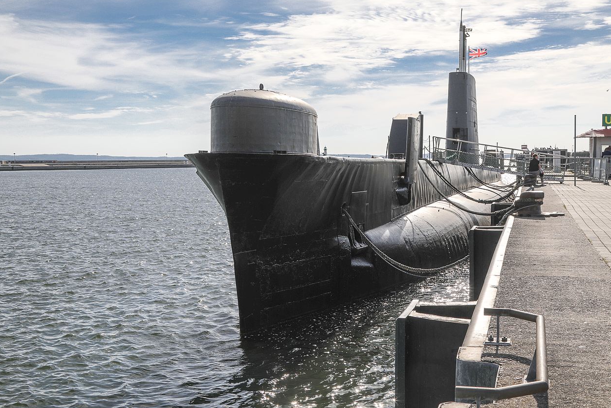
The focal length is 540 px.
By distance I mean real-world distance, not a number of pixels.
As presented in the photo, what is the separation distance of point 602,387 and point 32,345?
900 cm

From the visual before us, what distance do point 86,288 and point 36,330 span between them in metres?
3.52

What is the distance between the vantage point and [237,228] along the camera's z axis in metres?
8.69

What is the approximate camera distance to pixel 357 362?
8094 millimetres

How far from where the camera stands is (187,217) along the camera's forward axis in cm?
3325

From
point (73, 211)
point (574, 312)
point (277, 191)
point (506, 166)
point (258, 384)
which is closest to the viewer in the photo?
point (574, 312)

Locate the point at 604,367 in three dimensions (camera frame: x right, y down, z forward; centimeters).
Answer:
(211, 116, 384)

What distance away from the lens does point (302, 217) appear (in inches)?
373

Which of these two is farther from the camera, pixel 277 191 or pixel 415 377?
pixel 277 191

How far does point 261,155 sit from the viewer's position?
335 inches

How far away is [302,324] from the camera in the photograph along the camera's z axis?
926cm

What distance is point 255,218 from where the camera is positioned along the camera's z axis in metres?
8.80

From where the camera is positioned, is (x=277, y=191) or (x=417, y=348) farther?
(x=277, y=191)

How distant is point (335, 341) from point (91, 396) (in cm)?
372

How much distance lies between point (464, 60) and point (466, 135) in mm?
3782

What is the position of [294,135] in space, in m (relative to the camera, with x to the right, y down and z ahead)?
(-0.18, -1.16, 9.13)

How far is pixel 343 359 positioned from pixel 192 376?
2.25 meters

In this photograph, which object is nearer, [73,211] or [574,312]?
[574,312]

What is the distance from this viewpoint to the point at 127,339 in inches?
383

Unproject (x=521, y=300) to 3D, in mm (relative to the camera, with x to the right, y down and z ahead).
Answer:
(2195, 977, 5516)

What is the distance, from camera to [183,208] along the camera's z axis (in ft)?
133

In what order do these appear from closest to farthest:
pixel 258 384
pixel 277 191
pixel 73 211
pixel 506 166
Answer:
pixel 258 384
pixel 277 191
pixel 506 166
pixel 73 211

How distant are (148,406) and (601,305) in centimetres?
549
